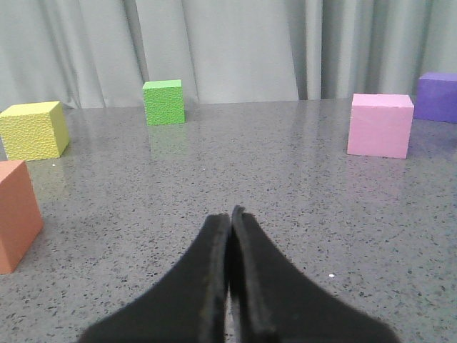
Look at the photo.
Q: Find the true width of the green cube at (164, 103). [cm] Just the number.
A: 5.9
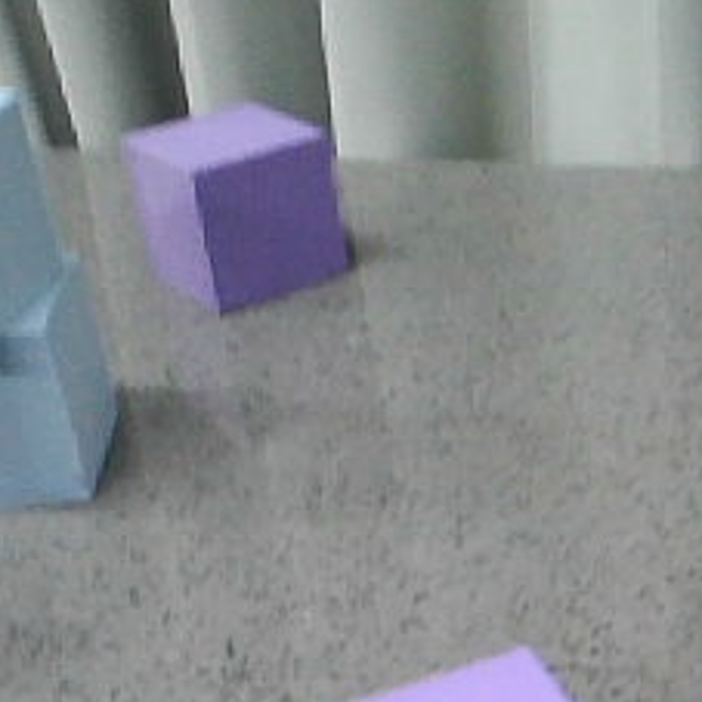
Q: Find the true width of the purple cube at (236, 184). [cm] Just the number.
A: 8.0
